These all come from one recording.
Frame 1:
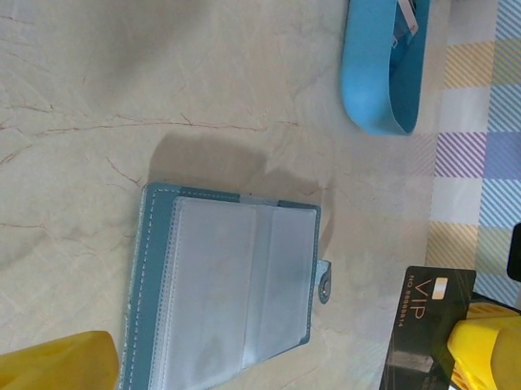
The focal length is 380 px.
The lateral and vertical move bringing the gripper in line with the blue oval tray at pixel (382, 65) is 6.1 cm right and 4.7 cm up.
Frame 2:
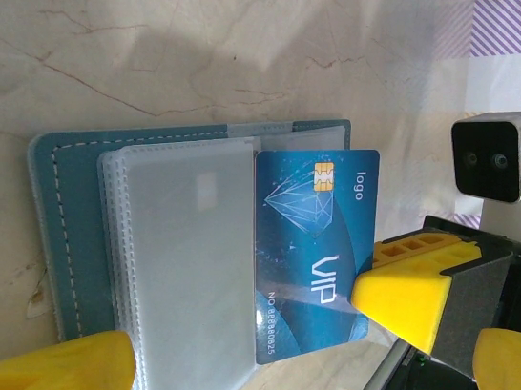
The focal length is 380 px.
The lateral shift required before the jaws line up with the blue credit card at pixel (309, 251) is 0.3 cm right.
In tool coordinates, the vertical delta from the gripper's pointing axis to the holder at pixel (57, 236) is 3.0 cm up.
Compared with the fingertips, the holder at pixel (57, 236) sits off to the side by 5.5 cm left.
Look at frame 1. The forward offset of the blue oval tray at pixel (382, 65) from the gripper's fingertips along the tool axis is 22.8 cm.
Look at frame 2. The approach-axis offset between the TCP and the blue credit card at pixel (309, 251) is 5.6 cm.
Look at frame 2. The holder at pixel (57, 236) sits 8.4 cm from the camera.
